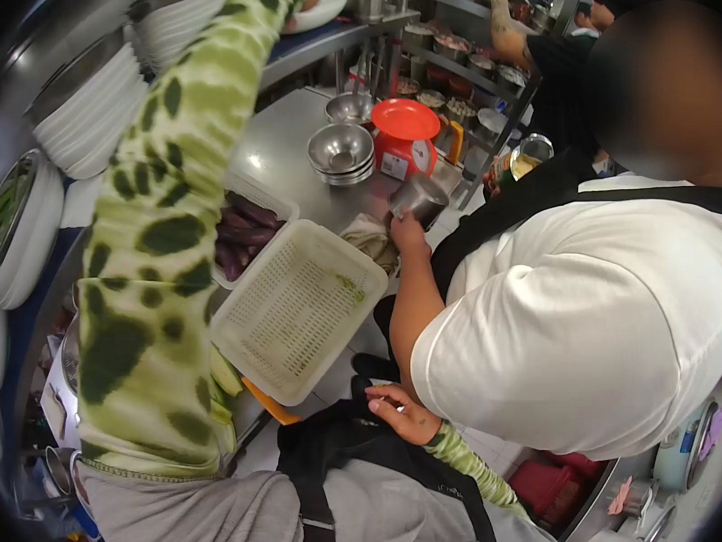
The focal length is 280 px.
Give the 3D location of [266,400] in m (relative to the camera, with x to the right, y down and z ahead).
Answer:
(-0.181, 0.247, 0.466)

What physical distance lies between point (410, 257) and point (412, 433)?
11.47 inches

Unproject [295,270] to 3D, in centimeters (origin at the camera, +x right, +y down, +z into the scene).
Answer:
(-14.8, -0.1, 61.6)

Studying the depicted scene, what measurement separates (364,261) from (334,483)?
40.2 cm

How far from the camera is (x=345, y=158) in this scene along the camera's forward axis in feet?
2.160

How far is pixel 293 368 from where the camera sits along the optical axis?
1.768ft

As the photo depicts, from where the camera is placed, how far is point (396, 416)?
0.353m

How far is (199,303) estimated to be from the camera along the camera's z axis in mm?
134

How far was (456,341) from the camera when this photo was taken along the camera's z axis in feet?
0.697

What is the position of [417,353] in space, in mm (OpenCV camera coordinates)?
(55, 79, 254)

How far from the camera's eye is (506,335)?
0.526 ft

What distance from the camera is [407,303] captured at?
40.9cm

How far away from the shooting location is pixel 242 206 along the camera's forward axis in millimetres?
625

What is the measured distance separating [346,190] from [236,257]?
0.343 m

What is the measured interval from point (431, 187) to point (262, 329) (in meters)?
0.483

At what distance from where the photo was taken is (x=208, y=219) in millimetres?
152
